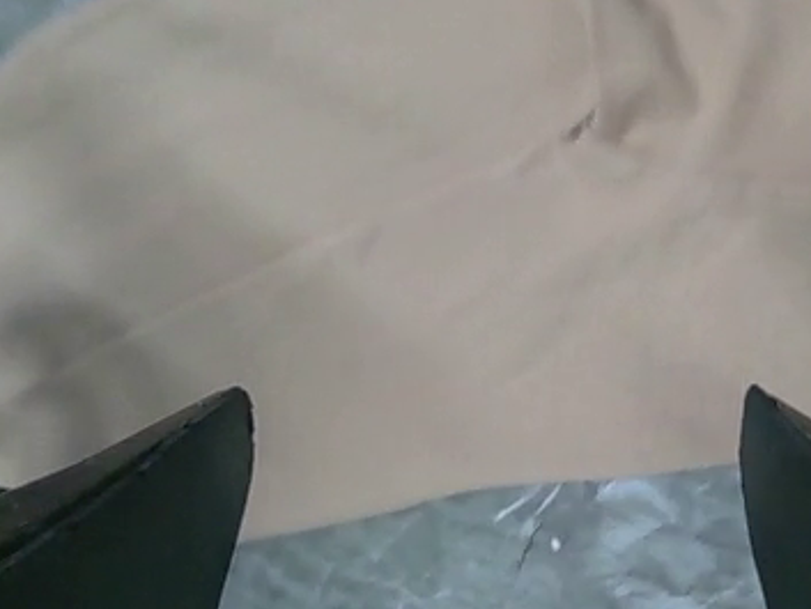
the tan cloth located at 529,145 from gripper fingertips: 6 in
